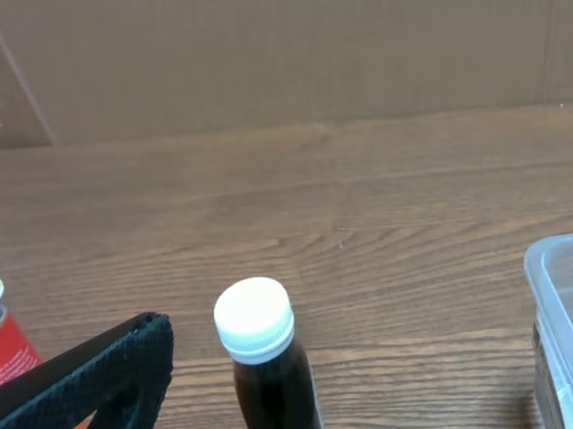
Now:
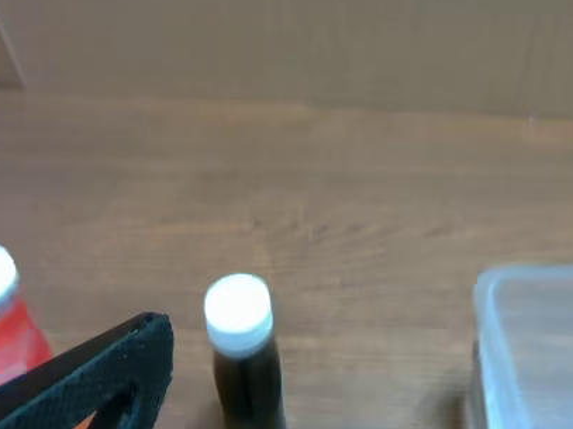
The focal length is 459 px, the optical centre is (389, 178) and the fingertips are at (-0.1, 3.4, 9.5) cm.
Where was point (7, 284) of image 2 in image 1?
out of view
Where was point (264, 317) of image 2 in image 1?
[283, 318]
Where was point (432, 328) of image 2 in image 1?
[485, 324]
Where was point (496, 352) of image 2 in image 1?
[560, 334]
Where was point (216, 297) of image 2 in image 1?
[227, 302]
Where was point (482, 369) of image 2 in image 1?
[546, 356]
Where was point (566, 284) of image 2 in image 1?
out of view
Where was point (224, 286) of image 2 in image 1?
[236, 290]
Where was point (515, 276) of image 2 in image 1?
[569, 243]
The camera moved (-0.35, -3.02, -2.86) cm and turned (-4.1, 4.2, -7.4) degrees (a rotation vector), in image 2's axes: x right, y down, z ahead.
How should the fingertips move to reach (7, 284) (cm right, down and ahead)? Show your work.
In image 1: out of view, so can't triangulate
Depth ≈ 18.3 cm
Right of the camera ≈ -15.5 cm
Down from the camera ≈ 4.3 cm
Offset = (right, down, depth) - fingertips = (-15.5, 4.3, 18.3) - (-0.1, 3.4, 9.5) = (-15.4, 0.9, 8.8) cm
Is that point where the fingertips would close? no
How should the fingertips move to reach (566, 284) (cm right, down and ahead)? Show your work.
In image 1: out of view, so can't triangulate
Depth ≈ 26.1 cm
Right of the camera = (x - centre x) * depth / focal length = (566 - 389) * 26.1 / 459 = 10.1 cm
Down from the camera = (y - centre y) * depth / focal length = (284 - 178) * 26.1 / 459 = 6.0 cm
Offset = (right, down, depth) - fingertips = (10.1, 6.0, 26.1) - (-0.1, 3.4, 9.5) = (10.2, 2.6, 16.6) cm
Is that point where the fingertips would close? no
